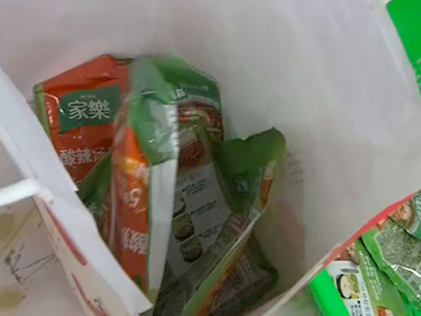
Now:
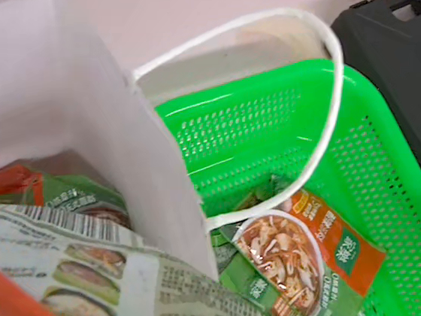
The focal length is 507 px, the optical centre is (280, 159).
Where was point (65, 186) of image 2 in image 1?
[159, 78]
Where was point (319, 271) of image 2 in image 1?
hidden
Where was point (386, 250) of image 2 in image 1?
out of view
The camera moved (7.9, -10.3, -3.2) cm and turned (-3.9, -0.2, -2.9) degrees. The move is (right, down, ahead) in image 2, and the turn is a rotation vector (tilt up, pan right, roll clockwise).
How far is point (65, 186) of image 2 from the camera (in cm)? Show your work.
Same point in image 1: (159, 78)
Lens distortion: small, but non-square pixels can throw off triangulation
Depth by eye ≈ 38.7 cm
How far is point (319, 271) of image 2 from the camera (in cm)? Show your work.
Same point in image 1: hidden, so can't triangulate
Depth by eye ≈ 48.8 cm
